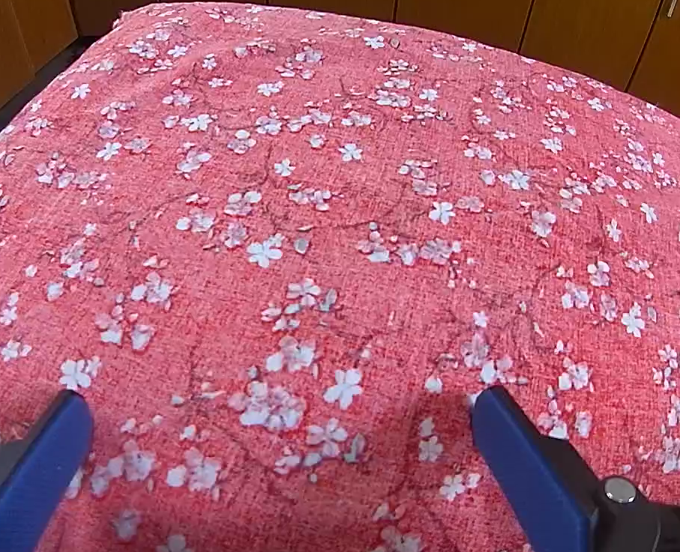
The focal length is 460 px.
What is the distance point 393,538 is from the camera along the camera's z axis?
0.097m

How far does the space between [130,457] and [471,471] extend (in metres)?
0.086

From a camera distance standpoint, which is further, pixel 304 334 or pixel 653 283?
pixel 653 283

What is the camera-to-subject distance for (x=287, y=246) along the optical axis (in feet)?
0.466

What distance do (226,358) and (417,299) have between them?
58mm

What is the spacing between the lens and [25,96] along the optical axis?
3.921 feet

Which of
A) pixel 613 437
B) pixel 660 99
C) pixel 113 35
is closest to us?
pixel 613 437

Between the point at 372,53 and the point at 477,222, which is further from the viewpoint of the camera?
the point at 372,53

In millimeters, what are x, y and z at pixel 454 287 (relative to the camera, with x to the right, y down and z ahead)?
(35, 3, 139)

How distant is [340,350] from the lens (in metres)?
0.123

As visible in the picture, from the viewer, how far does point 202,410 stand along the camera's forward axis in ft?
0.358

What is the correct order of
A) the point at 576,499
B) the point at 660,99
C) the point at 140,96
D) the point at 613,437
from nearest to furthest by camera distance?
the point at 576,499 < the point at 613,437 < the point at 140,96 < the point at 660,99

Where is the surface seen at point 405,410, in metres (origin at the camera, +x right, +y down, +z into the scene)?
(0.018, 0.035, 0.116)

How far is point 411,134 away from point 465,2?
1205mm

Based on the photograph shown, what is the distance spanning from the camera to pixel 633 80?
112.5 cm

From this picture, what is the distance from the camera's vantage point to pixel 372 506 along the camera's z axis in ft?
0.332

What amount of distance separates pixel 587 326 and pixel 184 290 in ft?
0.421

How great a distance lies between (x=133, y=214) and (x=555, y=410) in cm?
14.7

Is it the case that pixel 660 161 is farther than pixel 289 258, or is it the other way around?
pixel 660 161

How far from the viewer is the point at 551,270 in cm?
14.8

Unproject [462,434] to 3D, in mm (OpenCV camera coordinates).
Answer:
(33, 41, 114)

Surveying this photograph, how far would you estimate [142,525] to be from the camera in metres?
0.090

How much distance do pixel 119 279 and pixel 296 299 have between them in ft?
0.179
